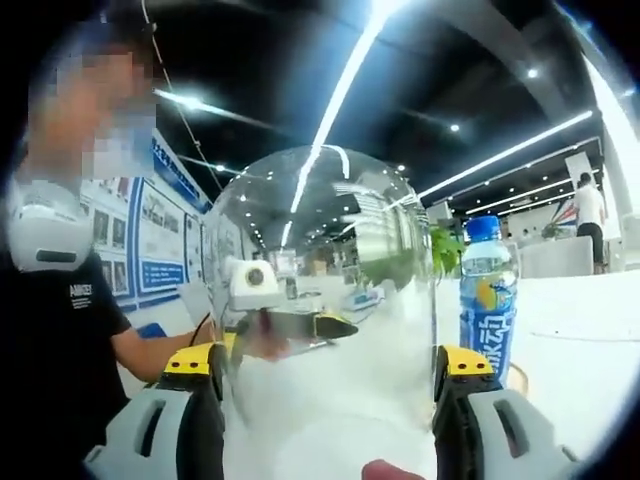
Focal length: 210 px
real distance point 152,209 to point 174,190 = 0.7 metres.
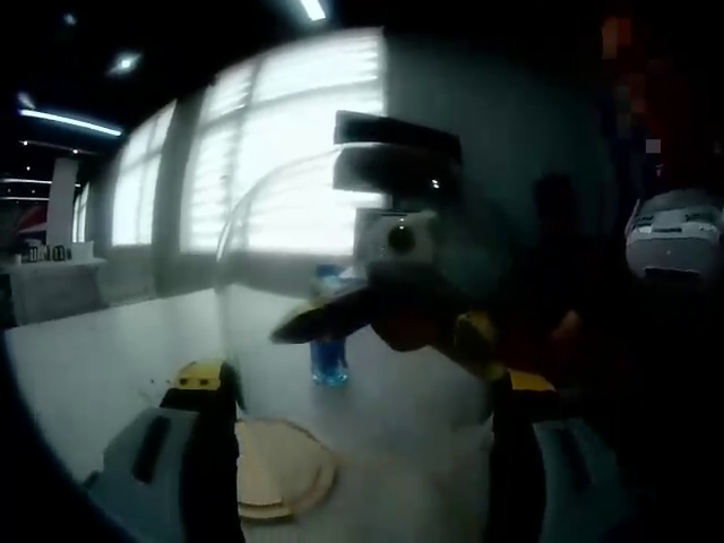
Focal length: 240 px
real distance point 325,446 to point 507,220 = 1.3 metres.
